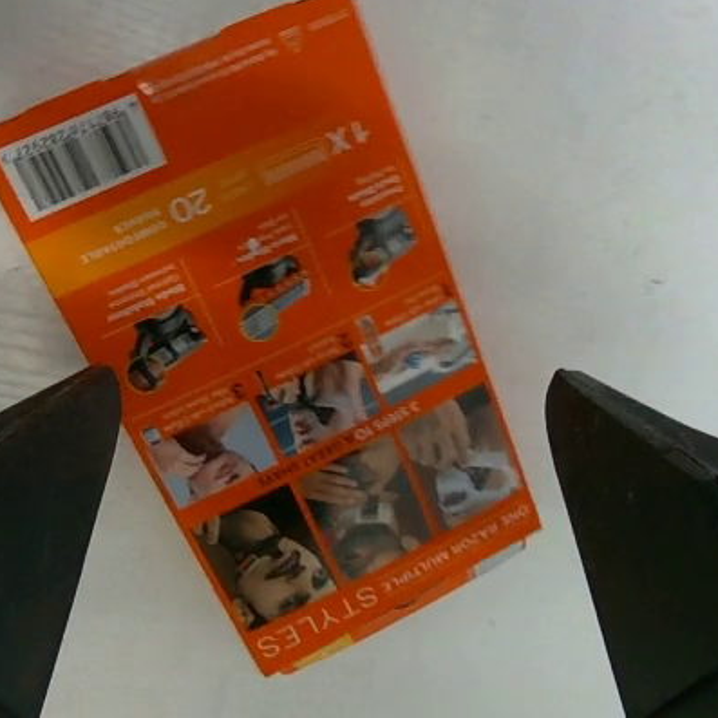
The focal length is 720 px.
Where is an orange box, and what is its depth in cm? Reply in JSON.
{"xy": [217, 210], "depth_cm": 18.0}
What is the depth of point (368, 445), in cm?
20.3
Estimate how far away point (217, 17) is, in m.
0.194
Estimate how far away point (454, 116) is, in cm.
21.6
